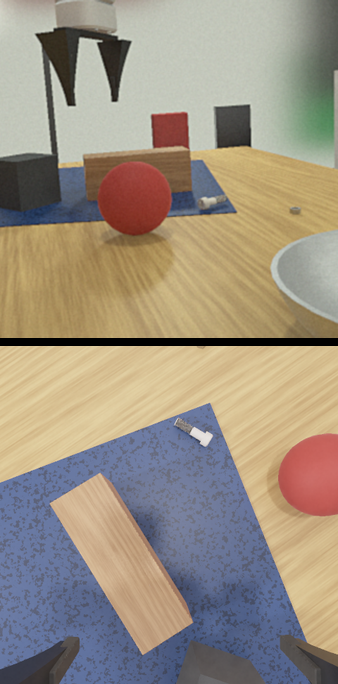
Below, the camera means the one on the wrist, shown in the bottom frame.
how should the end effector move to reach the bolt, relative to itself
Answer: 0.021 m right, 0.140 m up and 0.107 m forward
